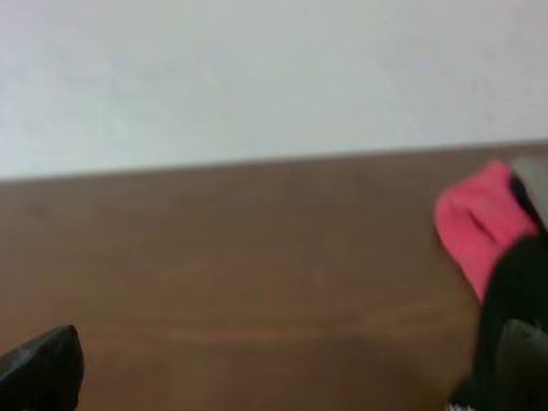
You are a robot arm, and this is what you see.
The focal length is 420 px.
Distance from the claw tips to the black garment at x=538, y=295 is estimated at 313 mm.
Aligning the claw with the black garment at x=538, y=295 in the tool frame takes 199 mm right and 133 mm down.
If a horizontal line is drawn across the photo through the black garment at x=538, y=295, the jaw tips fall below it.
